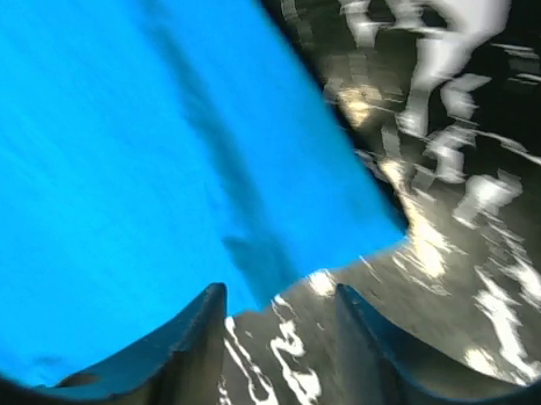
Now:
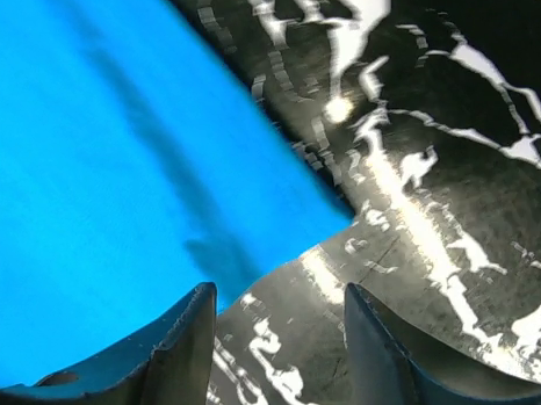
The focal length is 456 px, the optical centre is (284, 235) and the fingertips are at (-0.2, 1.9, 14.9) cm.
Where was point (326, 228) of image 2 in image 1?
[378, 241]
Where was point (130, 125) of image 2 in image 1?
[181, 110]
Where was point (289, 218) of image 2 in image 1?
[339, 226]
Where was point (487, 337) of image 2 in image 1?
[523, 363]
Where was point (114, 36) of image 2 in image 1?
[180, 15]
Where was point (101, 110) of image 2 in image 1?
[151, 90]
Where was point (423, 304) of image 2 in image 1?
[463, 325]
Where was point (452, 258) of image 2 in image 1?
[504, 284]
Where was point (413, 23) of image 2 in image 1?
[528, 46]
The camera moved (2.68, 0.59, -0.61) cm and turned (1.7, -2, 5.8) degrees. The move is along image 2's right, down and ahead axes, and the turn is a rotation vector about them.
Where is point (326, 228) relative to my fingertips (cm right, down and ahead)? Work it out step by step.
Match in image 1: (378, 241)
Lens distortion: small
Without the rotation = (378, 241) rotated by (-1.7, 2, -5.8) degrees = (396, 244)
Parallax in x = 396 - 326 = 70 px
Pixels from centre = 396 - 284 = 112 px
Depth = (focal length * move right - pixels from centre * move ahead) / parallax = (456 * 2.68 - 112 * (-0.61)) / 70 = (1222.08 - (-68.32)) / 70 = 1290.4 / 70 = 18.4 cm
Right of the camera = (x - centre x) * depth / focal length = (326 - 284) * 18.4 / 456 = 1.7 cm
Down from the camera = (y - centre y) * depth / focal length = (228 - 235) * 18.4 / 456 = -0.3 cm
From the fingertips = (right, down, depth) - fingertips = (1.7, -0.3, 18.4) - (-0.2, 1.9, 14.9) = (1.9, -2.2, 3.5) cm
Is that point where the fingertips would close? no
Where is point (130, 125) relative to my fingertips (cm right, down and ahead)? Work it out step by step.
Match in image 1: (181, 110)
Lens distortion: small
Without the rotation = (181, 110) rotated by (-1.7, 2, -5.8) degrees = (187, 135)
Parallax in x = 187 - 130 = 57 px
Pixels from centre = 187 - 284 = -97 px
Depth = (focal length * move right - pixels from centre * move ahead) / parallax = (456 * 2.68 - (-97) * (-0.61)) / 57 = (1222.08 - 59.17) / 57 = 1162.91 / 57 = 20.4 cm
Right of the camera = (x - centre x) * depth / focal length = (130 - 284) * 20.4 / 456 = -6.9 cm
Down from the camera = (y - centre y) * depth / focal length = (125 - 235) * 20.4 / 456 = -4.9 cm
From the fingertips = (right, down, depth) - fingertips = (-6.9, -4.9, 20.4) - (-0.2, 1.9, 14.9) = (-6.7, -6.8, 5.5) cm
Is that point where the fingertips would close? no
